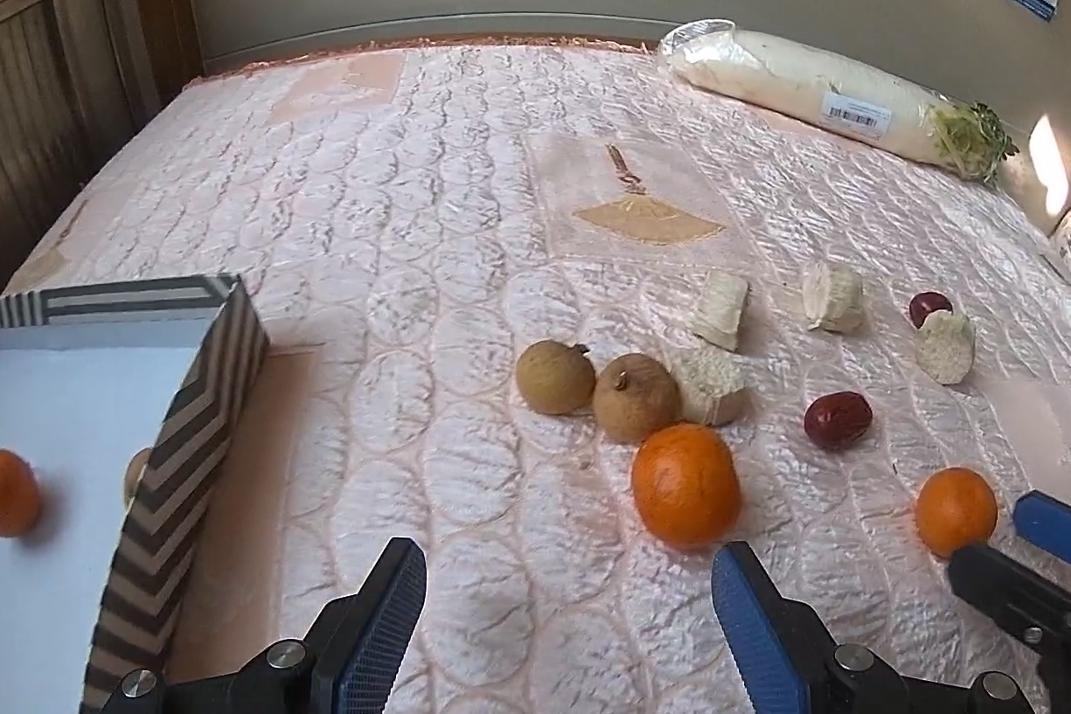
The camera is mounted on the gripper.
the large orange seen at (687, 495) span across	28 millimetres
